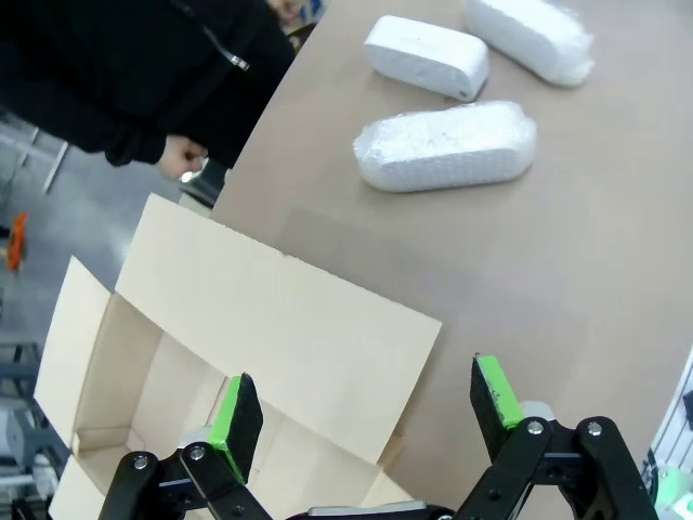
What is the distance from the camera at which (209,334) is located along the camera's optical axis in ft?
1.108

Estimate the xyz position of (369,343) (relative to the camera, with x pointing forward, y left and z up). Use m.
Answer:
(0.285, -0.018, -0.059)

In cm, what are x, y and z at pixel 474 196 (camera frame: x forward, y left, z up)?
(39.2, -13.6, 7.1)

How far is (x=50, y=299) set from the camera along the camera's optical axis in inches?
81.24

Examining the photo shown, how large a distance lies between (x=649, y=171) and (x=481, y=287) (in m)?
0.236

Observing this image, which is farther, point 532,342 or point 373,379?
point 532,342

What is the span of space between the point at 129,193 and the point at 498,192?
2092 millimetres

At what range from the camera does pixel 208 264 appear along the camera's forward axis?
35.0 centimetres

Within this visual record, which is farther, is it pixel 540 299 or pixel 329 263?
pixel 329 263

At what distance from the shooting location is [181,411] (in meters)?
0.458

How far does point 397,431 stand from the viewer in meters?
0.374

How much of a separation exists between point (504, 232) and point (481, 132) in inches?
4.25

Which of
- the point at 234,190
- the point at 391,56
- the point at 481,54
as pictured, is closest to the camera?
the point at 481,54

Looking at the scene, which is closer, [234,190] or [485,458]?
[485,458]

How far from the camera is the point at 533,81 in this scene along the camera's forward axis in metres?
0.389

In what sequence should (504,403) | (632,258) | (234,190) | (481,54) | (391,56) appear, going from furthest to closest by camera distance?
(234,190) > (391,56) > (481,54) > (632,258) > (504,403)

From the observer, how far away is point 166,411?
466 mm

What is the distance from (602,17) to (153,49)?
2.099 feet

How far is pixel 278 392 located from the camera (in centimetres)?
30.4

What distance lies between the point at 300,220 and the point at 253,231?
0.065m

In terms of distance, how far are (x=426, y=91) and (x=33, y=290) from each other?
9.680 ft

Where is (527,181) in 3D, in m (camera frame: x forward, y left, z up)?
(0.375, -0.192, 0.087)

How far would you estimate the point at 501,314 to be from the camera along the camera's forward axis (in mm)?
362
